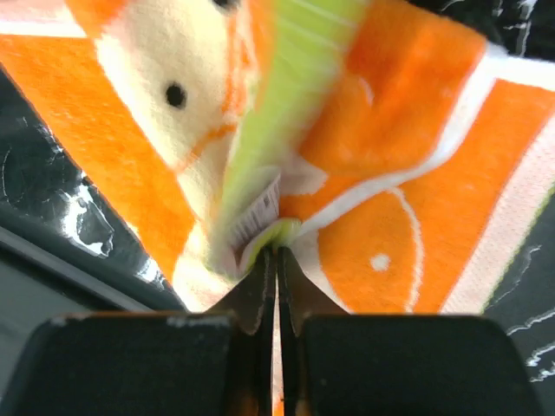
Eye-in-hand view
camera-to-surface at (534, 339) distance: 14.9 cm
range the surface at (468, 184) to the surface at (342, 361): 11.9 cm
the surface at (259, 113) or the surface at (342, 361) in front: the surface at (342, 361)
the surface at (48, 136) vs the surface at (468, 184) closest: the surface at (468, 184)
